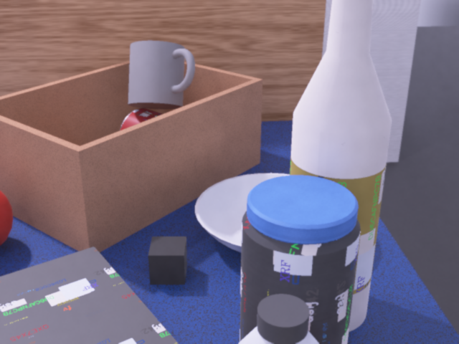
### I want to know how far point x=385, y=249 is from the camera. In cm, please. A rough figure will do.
64 centimetres

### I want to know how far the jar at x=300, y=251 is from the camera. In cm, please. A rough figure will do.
39 centimetres

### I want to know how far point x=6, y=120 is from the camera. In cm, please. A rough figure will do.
64 centimetres

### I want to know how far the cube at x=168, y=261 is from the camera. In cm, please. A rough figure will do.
57 centimetres

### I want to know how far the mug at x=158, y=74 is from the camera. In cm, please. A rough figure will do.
75 centimetres

